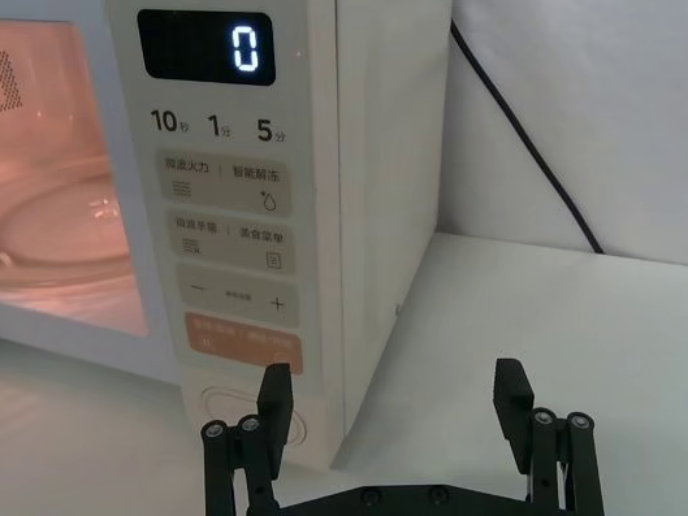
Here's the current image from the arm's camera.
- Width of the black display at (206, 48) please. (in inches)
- 0.9 in
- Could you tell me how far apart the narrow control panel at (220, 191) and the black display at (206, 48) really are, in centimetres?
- 5.4 cm
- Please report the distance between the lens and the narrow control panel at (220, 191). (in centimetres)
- 20.1 cm
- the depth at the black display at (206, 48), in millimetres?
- 177 mm
